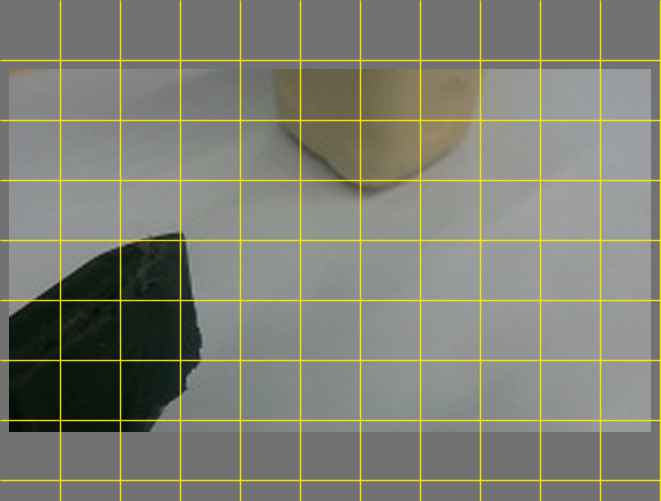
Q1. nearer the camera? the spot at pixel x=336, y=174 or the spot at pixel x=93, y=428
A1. spot at pixel x=93, y=428

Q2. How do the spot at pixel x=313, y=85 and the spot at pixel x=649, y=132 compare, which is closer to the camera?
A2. spot at pixel x=313, y=85

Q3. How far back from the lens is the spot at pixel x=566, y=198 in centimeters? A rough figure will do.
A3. 28

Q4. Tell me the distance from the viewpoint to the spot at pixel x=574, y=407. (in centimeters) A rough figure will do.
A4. 21

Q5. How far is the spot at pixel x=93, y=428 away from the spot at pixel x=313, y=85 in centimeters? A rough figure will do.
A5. 21

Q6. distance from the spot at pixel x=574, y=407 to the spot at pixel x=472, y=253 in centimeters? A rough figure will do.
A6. 8

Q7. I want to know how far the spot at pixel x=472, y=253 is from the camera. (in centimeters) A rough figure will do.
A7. 26

